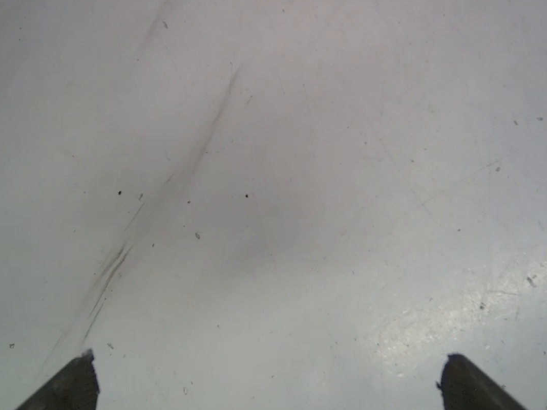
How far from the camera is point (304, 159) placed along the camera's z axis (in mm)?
165

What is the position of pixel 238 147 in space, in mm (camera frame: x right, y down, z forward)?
(-17, -27, 166)

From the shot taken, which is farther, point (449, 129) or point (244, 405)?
point (244, 405)

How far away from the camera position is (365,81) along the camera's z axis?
0.16m

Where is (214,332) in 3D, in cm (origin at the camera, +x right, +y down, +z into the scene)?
(-3.0, 5.9, 17.7)

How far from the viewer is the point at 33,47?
0.16 metres

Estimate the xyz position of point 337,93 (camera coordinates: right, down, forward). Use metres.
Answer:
(0.030, -0.050, 0.161)

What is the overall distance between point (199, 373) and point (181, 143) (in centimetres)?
10.9

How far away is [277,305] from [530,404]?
12.4cm

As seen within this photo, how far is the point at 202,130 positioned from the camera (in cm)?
16.5

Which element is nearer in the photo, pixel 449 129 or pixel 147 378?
pixel 449 129

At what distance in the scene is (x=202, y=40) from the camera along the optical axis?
0.16m

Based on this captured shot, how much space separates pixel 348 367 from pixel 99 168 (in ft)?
0.51

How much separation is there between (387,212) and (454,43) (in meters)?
0.08

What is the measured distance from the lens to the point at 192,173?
0.551 feet

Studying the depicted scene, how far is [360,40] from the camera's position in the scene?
0.16m

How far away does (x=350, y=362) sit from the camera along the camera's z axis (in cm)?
17.6

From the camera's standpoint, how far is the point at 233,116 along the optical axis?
0.16 metres

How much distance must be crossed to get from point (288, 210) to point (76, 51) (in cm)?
13.0

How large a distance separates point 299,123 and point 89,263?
0.412 ft
